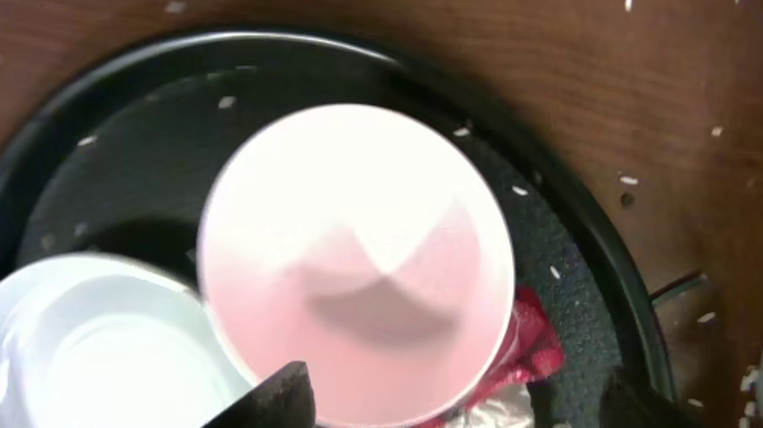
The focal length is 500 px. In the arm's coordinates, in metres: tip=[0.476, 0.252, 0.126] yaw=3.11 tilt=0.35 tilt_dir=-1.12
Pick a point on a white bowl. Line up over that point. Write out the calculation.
White bowl: at (101, 376)
Spot straight below the gripper: (494, 266)
Error right in the image: about -0.212 m
Error up in the image: about -0.077 m
Image right, in the arm's axes = (cos(yaw), sin(yaw)) = (cos(3.11), sin(3.11)) = (-1.000, 0.032)
Image up, in the arm's axes = (-sin(yaw), cos(yaw)) = (-0.032, -1.000)
Move = error right * image right + error up * image up = -0.212 * (-1.000, 0.032) + (-0.077) * (-0.032, -1.000) = (0.214, 0.070) m
Target = tip + move = (0.476, 0.252) + (0.214, 0.070) = (0.690, 0.322) m
Distance to move = sqrt(0.214^2 + 0.070^2) = 0.225 m
Lined up already (within 0.02 m)? 0.225 >= 0.02, so no
